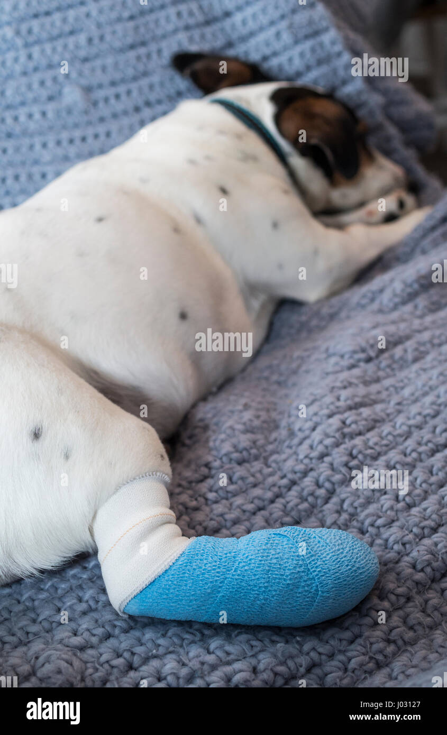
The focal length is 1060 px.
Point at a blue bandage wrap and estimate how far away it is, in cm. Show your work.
Pixel: (263, 579)
Opposite edges: (126, 606), (378, 566)
Apparent size = sqrt((378 - 126)**2 + (606 - 566)**2) = 255 px
Real size ~ 11.6 cm
Depth = focal length * real size / apparent size = 1060 * 11.6 / 255 = 48.2 cm
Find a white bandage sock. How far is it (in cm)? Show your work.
Pixel: (136, 536)
Opposite edges: (118, 612), (152, 473)
Apparent size = sqrt((152 - 118)**2 + (612 - 473)**2) = 143 px
Real size ~ 6.7 cm
Depth = focal length * real size / apparent size = 1060 * 6.7 / 143 = 49.7 cm
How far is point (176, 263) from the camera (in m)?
0.617
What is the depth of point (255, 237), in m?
0.665
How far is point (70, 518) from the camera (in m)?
0.508
